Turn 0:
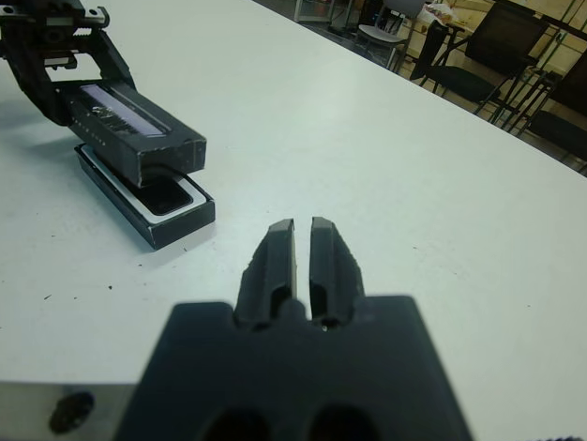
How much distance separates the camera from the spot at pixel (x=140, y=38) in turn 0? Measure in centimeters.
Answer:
43.7
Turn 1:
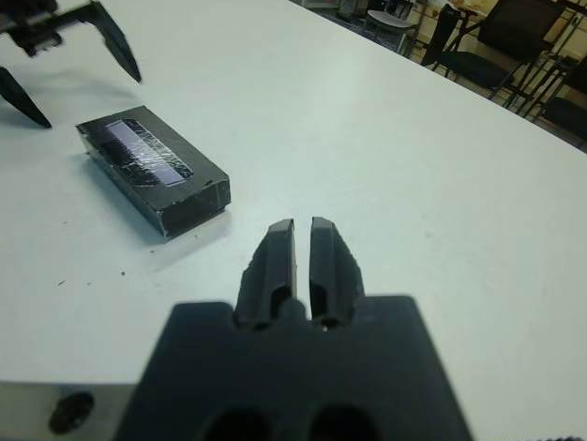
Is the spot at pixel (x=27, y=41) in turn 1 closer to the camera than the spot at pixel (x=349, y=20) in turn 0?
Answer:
Yes
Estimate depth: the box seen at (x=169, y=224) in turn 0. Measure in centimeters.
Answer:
18.4
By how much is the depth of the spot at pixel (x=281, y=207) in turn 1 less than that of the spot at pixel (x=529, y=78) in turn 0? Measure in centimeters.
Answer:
168.7
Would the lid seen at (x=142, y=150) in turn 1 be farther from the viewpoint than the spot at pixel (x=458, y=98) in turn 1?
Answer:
No
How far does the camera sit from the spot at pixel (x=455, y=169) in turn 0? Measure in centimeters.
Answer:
35.3
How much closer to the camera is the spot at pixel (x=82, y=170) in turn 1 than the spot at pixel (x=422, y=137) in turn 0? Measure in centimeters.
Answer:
17.6
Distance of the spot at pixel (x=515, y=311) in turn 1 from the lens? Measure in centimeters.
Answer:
19.7
